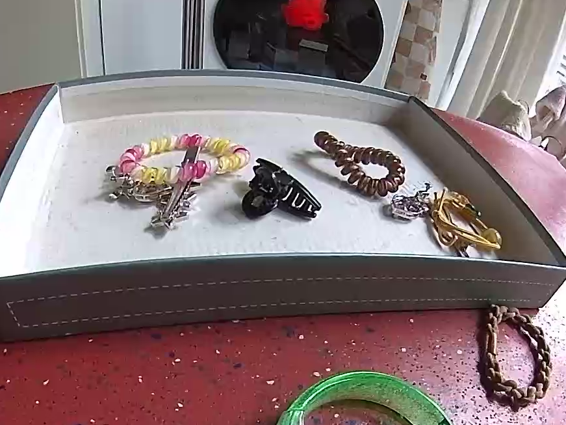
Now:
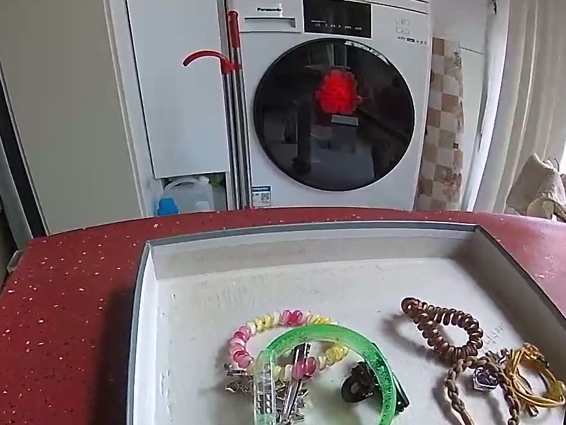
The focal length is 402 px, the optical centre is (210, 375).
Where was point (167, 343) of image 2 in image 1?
[61, 167]
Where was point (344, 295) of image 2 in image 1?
[256, 134]
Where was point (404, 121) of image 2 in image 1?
[374, 49]
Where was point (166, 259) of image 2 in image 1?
[73, 101]
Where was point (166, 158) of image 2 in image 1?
[118, 60]
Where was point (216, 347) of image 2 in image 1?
[108, 166]
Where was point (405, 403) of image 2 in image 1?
[309, 213]
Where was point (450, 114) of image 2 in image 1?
[422, 46]
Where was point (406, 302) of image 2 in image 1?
[321, 136]
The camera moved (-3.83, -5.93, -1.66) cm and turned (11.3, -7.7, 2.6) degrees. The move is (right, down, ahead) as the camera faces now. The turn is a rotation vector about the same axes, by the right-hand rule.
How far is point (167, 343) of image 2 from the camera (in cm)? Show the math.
Same point in image 1: (61, 167)
Lens distortion: too large to triangulate
Depth ≈ 25.9 cm
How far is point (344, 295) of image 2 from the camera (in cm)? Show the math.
Same point in image 1: (256, 134)
Lens distortion: too large to triangulate
Depth ≈ 27.5 cm
